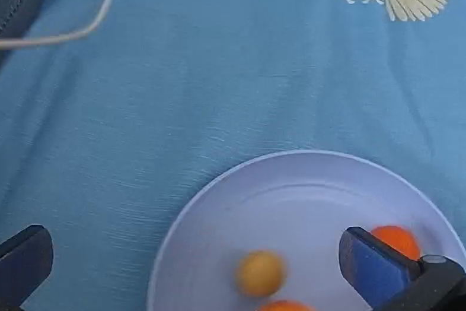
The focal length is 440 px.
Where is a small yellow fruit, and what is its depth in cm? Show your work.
Pixel: (262, 272)
Edge pixels: (260, 250), (260, 297)
Apparent span = 297 - 250 = 47 px
Actual span: about 2.6 cm
Distance = focal length * actual span / apparent span = 440 * 2.6 / 47 = 24.3 cm
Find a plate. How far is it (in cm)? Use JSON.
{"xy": [291, 202], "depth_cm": 26.1}
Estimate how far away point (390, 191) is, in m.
0.260
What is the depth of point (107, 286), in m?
0.228
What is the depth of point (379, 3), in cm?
38.3
